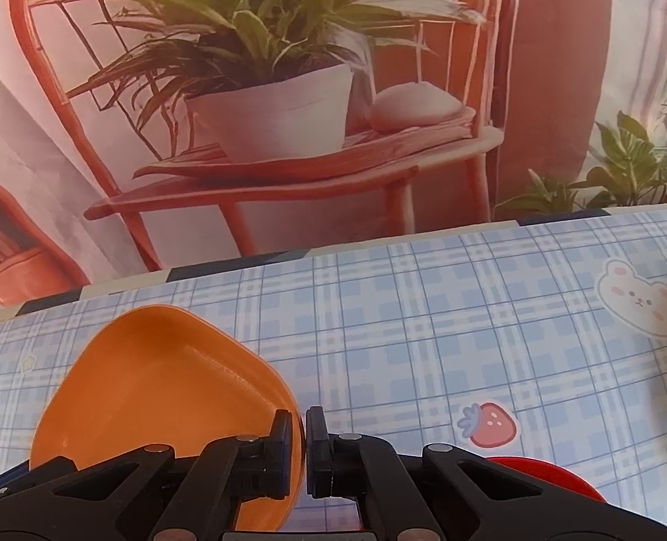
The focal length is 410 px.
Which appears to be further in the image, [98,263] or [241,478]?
[98,263]

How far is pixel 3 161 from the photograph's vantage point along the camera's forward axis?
33.2 cm

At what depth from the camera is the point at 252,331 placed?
10.00 inches

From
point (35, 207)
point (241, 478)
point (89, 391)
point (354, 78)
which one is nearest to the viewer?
point (241, 478)

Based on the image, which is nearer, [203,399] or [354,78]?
[203,399]

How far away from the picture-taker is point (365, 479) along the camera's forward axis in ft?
0.251

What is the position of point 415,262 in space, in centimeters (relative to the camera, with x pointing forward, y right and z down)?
(27.0, 5.4, -0.6)

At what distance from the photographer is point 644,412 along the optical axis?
0.579ft

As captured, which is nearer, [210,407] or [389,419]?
[210,407]

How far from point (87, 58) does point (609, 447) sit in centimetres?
45.8

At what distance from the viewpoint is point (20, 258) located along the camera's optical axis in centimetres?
44.9

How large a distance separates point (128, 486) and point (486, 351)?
201 millimetres

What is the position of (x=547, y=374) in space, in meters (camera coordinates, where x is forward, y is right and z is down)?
(0.204, 0.120, 0.054)

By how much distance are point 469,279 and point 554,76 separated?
0.253 m

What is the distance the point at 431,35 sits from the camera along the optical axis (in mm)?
302

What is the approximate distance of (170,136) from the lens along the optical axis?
36.1 cm

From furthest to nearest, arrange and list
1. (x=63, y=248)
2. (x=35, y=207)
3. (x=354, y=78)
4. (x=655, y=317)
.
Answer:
(x=63, y=248)
(x=35, y=207)
(x=354, y=78)
(x=655, y=317)

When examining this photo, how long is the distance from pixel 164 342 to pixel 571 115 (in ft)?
1.426

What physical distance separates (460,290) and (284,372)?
0.386 feet

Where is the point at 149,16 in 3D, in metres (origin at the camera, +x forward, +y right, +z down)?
(0.259, -0.137, -0.205)

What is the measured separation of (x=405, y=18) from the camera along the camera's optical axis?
0.939 ft

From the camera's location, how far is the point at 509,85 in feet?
1.136

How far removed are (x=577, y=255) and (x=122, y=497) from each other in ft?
0.935
